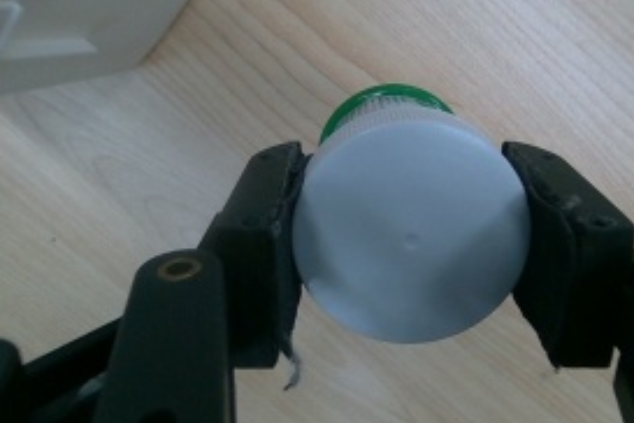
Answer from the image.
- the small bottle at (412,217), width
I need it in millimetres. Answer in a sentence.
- The small bottle at (412,217) measures 40 mm across.
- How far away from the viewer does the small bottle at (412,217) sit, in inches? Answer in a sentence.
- The camera is separated from the small bottle at (412,217) by 3 in.
